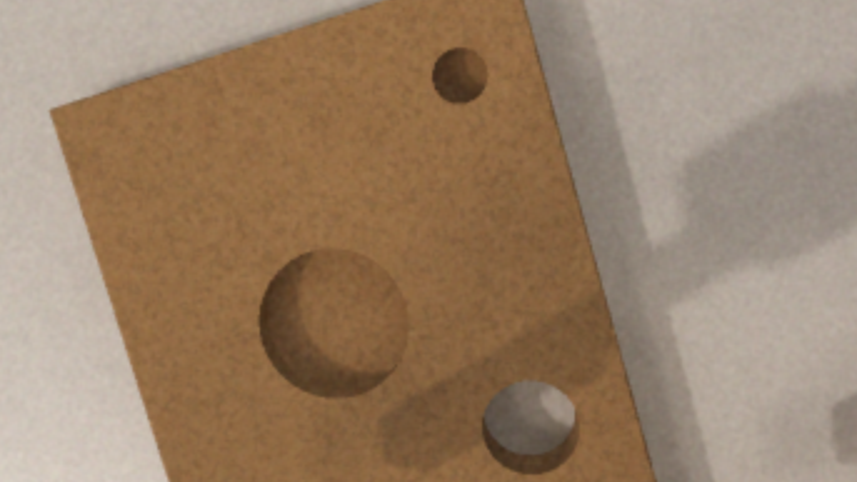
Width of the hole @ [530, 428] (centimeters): 1.5
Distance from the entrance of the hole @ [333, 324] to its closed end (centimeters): 0.6
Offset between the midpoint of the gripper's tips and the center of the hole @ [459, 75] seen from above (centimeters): 7.3
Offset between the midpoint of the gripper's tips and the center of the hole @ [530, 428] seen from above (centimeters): 2.0
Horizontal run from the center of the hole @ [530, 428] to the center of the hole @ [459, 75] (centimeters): 5.7
